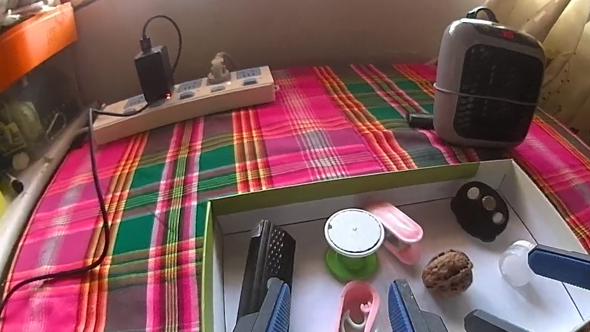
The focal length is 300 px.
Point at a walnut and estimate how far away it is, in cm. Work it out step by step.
Pixel: (446, 273)
Endpoints: (445, 250), (449, 293)
Apparent size = sqrt((449 - 445)^2 + (293 - 250)^2) = 43 px
True size ≈ 2.5 cm
Distance = focal length * true size / apparent size = 300 * 2.5 / 43 = 17.4 cm
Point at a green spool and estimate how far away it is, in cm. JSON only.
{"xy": [352, 239], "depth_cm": 16.7}
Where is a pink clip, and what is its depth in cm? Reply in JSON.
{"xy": [356, 326], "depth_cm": 15.0}
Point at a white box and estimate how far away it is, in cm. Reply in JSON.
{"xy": [511, 191], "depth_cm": 23.1}
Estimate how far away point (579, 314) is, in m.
0.160
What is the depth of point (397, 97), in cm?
38.2
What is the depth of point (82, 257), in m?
0.182
